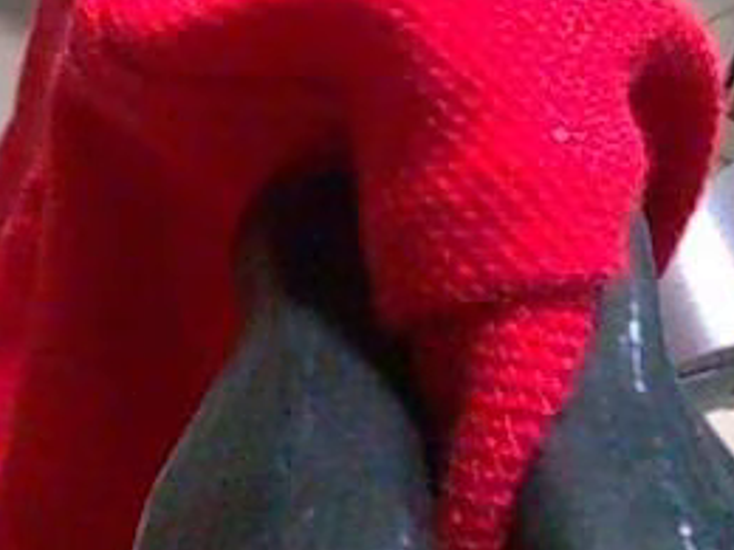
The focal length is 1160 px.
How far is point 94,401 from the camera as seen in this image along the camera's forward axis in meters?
0.102

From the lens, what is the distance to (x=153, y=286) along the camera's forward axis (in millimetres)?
97

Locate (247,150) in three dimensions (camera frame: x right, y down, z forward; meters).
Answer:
(-0.008, -0.009, 0.079)

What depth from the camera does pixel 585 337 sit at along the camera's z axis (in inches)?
2.52

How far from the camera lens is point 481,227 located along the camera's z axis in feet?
0.204

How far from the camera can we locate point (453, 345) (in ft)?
0.209

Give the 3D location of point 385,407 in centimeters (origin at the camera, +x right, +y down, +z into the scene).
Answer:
(0.1, 0.7, 6.2)

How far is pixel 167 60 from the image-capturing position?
0.256ft

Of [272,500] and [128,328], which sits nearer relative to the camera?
[272,500]

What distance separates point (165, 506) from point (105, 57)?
1.43 inches

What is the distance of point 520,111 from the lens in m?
0.063

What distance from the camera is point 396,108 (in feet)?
0.214

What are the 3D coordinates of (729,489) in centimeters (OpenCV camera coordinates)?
(1.9, 1.1, 6.4)

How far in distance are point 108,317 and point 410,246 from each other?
0.044 metres

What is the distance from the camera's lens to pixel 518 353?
6.2 centimetres
